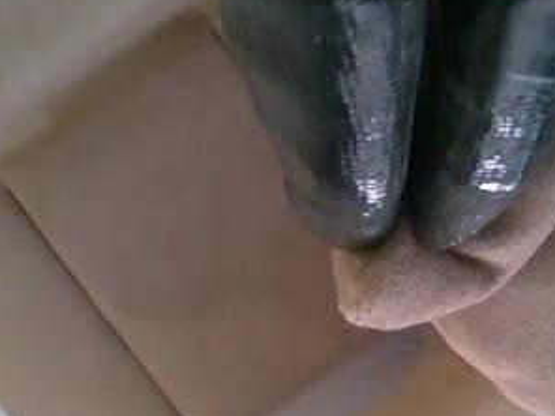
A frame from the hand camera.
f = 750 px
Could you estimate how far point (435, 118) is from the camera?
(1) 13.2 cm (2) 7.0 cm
(2) 7.0 cm
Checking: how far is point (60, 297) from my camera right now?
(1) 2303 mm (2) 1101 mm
(2) 1101 mm
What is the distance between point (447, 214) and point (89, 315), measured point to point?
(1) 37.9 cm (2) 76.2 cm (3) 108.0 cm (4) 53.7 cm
(3) 108.0 cm
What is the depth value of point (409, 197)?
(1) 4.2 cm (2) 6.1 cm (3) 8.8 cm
(3) 8.8 cm
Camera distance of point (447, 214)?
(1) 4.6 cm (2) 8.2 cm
(2) 8.2 cm
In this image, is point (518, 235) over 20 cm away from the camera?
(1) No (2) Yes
(1) No
